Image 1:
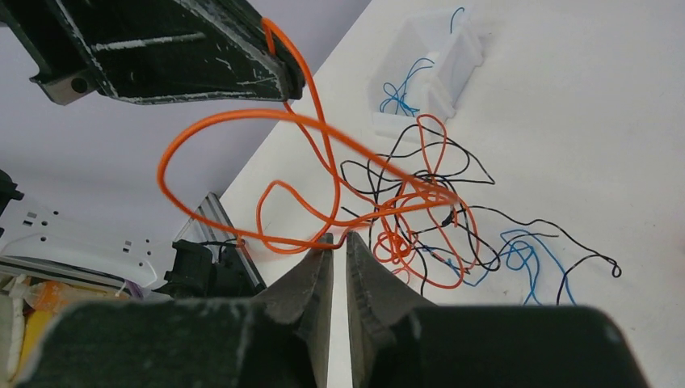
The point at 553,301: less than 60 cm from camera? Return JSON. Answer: {"result": true}
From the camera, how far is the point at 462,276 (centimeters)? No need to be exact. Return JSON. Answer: {"result_cm": 38}
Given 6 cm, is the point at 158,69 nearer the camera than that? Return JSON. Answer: {"result": false}
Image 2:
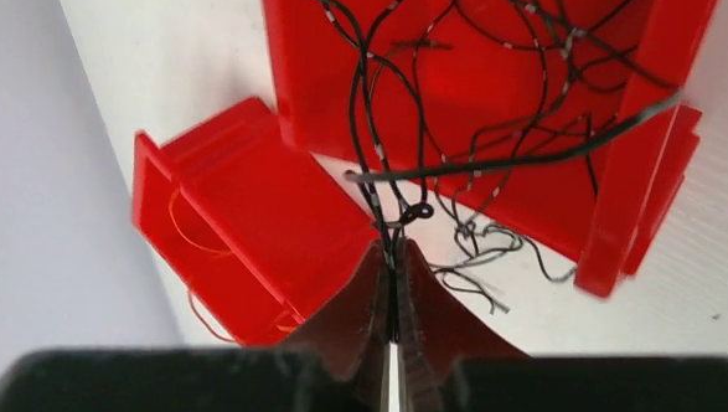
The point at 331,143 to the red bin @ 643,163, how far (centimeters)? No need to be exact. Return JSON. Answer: {"result_cm": 11}
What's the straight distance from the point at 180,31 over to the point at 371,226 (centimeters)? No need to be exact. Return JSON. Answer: {"result_cm": 19}
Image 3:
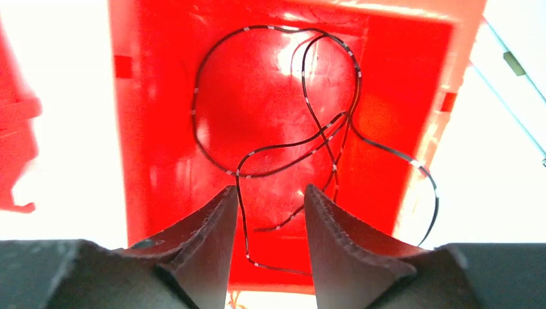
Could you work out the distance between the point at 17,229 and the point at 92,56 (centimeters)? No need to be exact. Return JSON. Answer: {"result_cm": 14}
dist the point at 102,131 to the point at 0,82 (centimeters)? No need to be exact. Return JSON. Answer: {"result_cm": 5}
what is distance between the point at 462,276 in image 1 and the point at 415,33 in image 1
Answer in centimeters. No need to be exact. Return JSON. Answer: {"result_cm": 37}
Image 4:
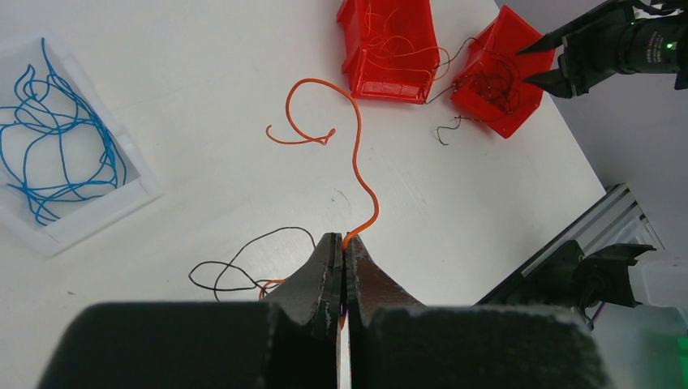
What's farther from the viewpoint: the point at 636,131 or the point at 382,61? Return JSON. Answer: {"result": "point at 636,131"}
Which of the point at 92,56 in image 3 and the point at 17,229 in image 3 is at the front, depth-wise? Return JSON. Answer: {"result": "point at 92,56 in image 3"}
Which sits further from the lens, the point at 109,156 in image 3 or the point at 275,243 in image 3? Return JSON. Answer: {"result": "point at 275,243 in image 3"}
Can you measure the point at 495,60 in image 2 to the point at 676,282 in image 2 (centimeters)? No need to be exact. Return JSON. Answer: {"result_cm": 12}
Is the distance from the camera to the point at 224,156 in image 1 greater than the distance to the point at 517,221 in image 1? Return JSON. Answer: {"result": true}
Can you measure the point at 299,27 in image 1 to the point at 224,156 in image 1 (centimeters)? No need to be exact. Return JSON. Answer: {"result_cm": 34}
